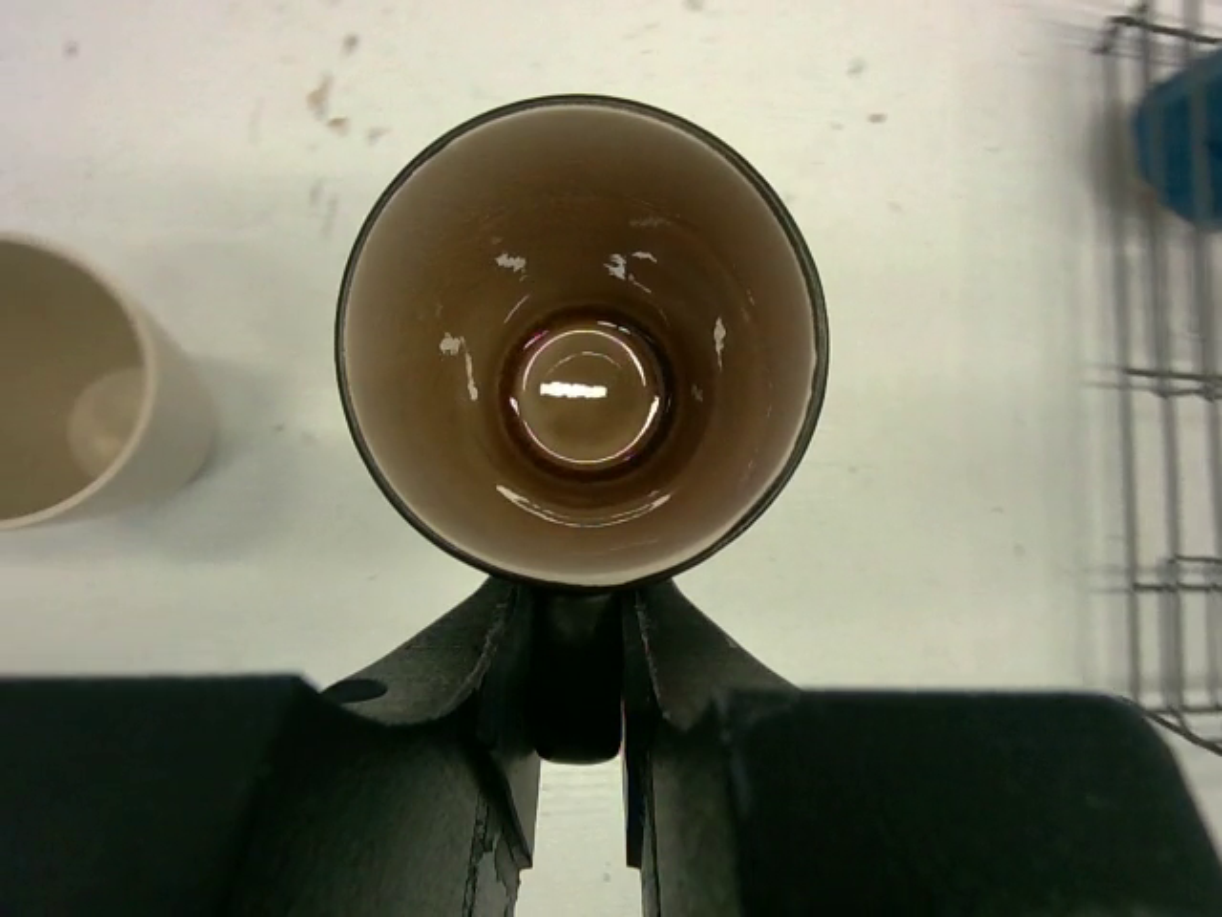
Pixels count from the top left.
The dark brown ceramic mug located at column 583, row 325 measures 6.5 cm across.
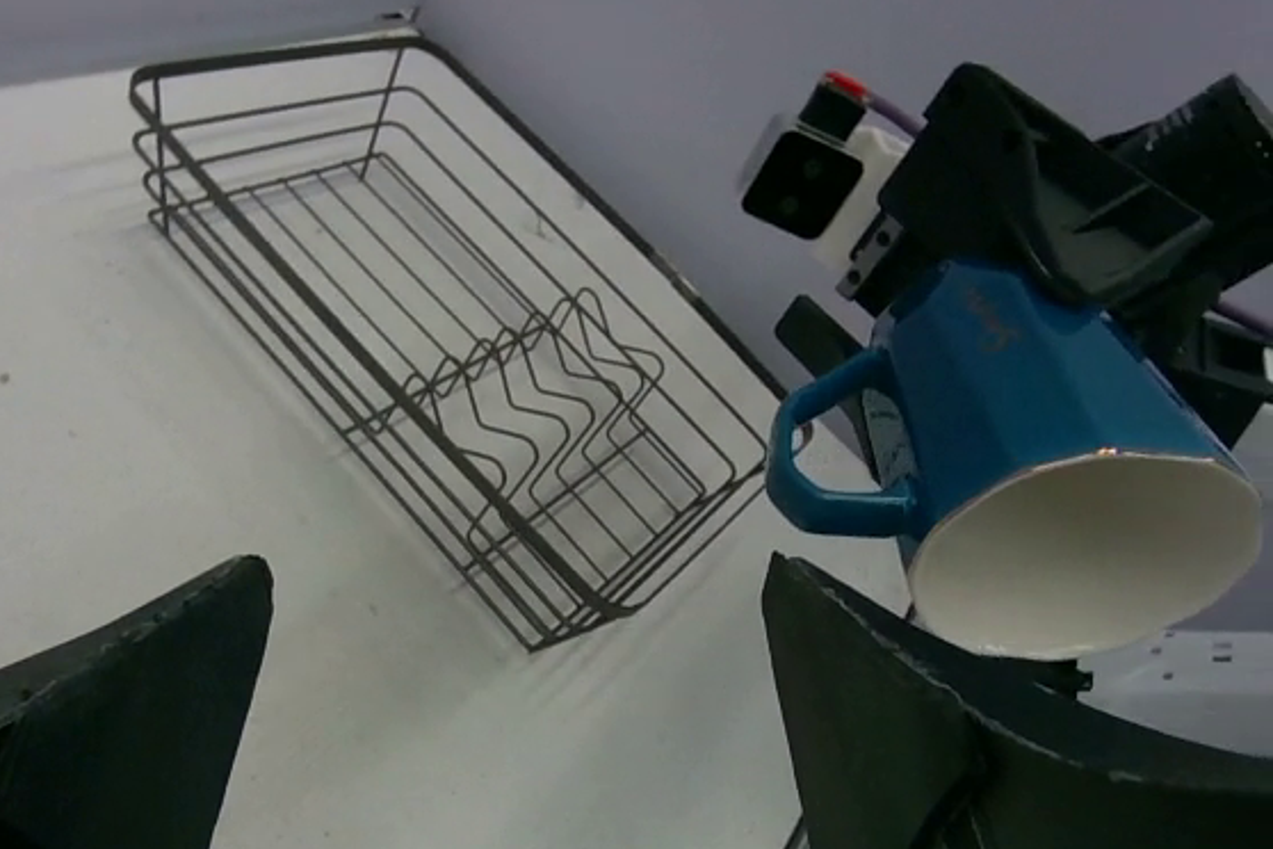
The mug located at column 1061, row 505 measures 11.6 cm across.
